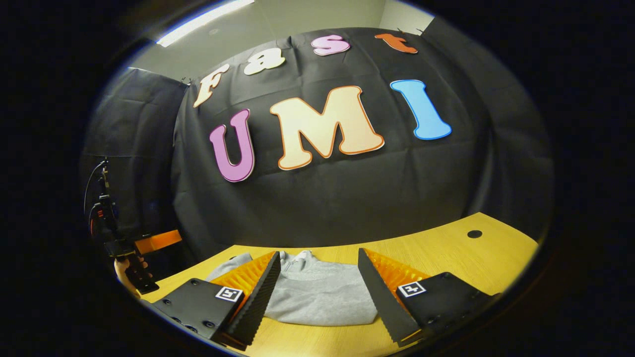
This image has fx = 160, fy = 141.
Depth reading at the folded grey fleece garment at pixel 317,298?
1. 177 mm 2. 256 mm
2.
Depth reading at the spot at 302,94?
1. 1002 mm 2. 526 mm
2.
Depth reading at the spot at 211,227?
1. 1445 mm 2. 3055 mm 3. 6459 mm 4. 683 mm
4.
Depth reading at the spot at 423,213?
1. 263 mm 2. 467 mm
2.
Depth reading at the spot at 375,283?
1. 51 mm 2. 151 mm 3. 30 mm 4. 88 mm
4.
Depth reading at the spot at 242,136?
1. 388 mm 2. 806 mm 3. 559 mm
3.
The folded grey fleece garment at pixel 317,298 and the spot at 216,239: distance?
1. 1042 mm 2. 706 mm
2.
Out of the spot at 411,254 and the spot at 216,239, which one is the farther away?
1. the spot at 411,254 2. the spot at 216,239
2.
